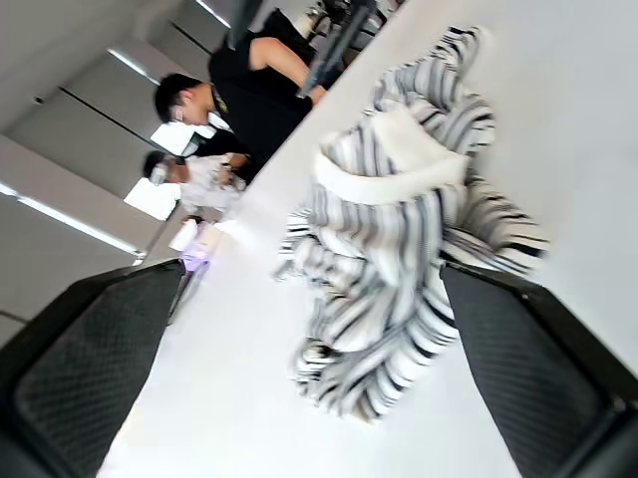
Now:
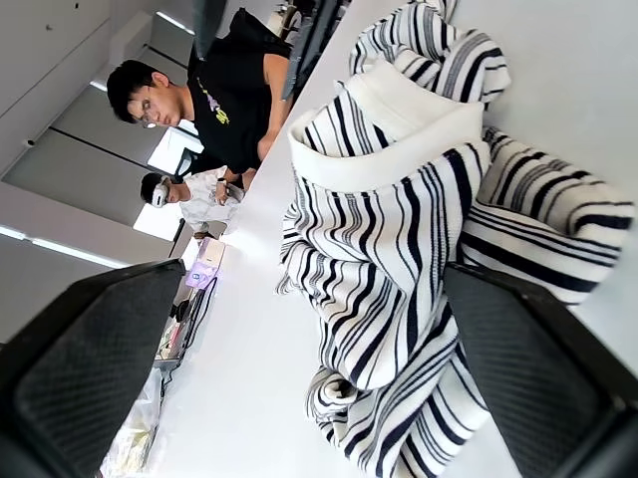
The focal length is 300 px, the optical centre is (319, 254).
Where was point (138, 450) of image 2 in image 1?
hidden
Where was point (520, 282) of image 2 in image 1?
on the gripper
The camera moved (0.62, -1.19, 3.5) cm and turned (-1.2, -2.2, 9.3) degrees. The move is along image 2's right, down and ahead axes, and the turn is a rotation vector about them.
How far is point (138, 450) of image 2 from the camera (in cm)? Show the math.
In image 1: hidden, so can't triangulate
Depth ~ 72.4 cm
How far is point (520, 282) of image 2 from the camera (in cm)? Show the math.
In image 1: it moves with the camera, so can't triangulate
Depth ~ 6.8 cm
